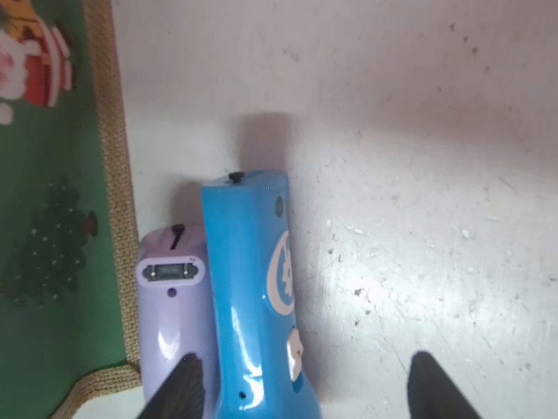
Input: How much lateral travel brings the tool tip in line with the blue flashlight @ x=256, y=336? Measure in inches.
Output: left: 0.8
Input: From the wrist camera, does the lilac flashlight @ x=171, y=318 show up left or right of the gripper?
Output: left
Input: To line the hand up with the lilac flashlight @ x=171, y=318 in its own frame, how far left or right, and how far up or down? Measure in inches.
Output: left: 2.3, down: 1.8
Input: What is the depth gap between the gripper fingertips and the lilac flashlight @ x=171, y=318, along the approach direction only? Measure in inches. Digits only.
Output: 2.3
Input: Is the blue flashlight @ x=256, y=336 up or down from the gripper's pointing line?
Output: down
